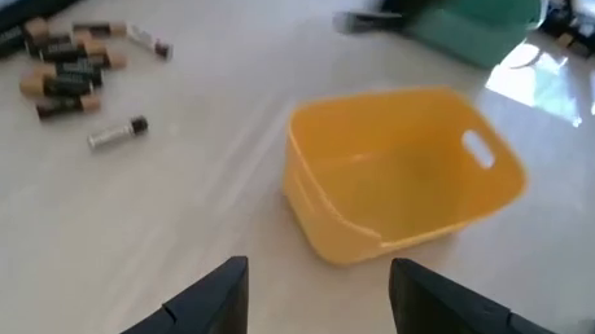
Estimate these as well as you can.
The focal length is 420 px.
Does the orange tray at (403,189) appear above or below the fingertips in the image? above
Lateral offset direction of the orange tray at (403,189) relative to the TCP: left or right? right
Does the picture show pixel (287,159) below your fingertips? no
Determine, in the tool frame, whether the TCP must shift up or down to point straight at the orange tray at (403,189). down
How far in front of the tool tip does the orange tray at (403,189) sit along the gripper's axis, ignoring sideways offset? 0.205 meters
